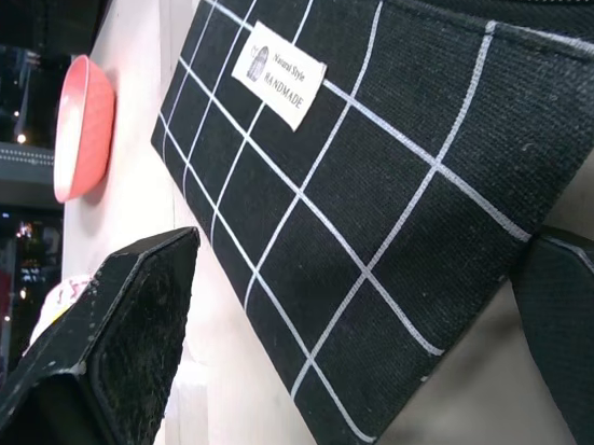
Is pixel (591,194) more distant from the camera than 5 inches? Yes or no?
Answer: No.
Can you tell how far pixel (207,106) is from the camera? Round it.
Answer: ~0.18 metres.
